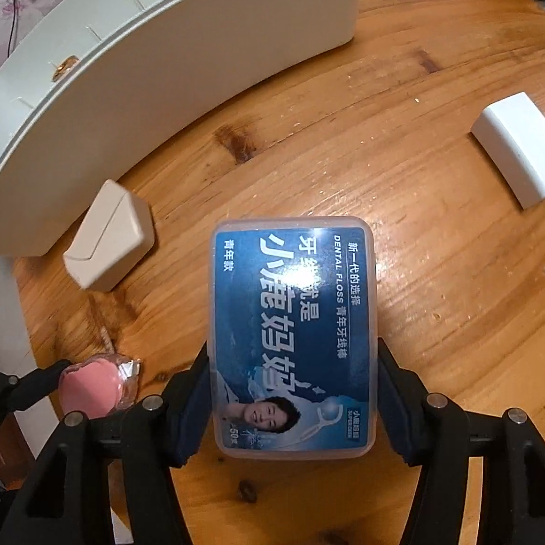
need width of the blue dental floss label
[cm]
4.8 centimetres
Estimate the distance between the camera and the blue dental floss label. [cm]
7.8 centimetres
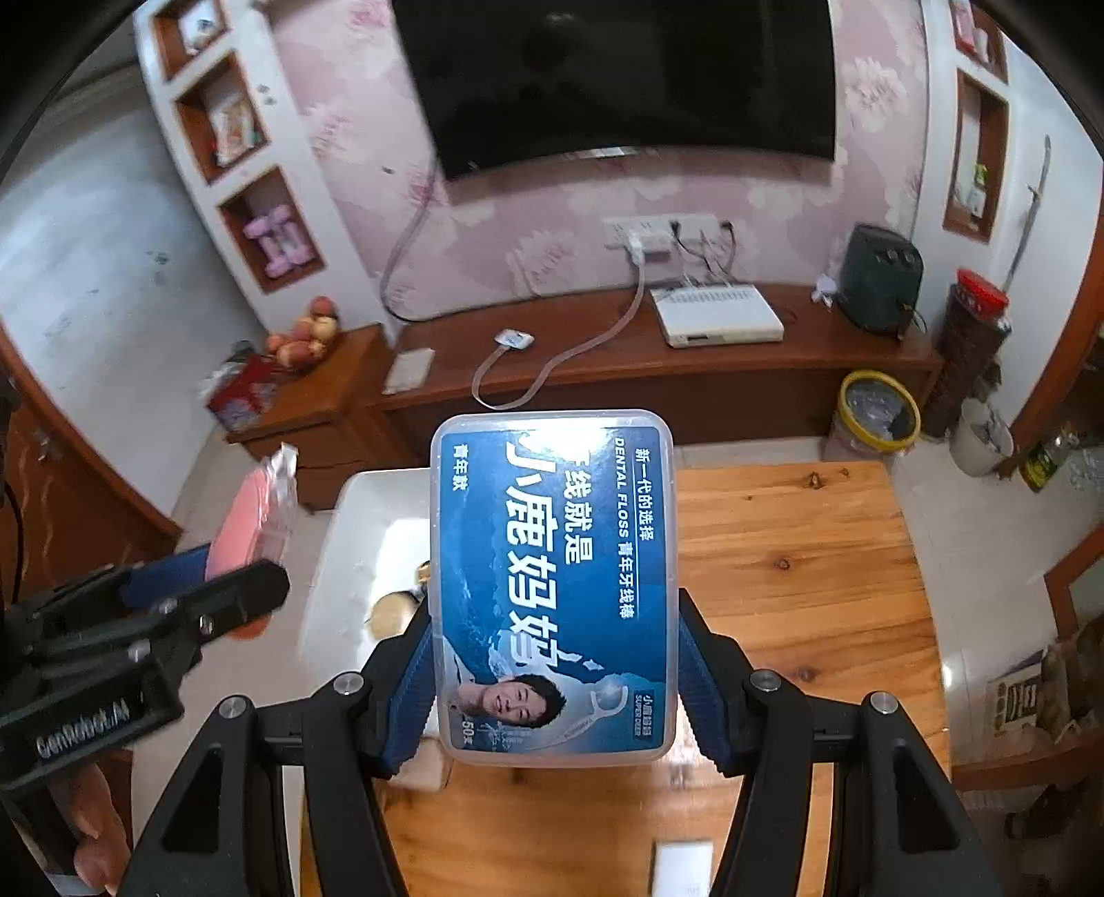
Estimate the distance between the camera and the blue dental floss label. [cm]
7.9 centimetres
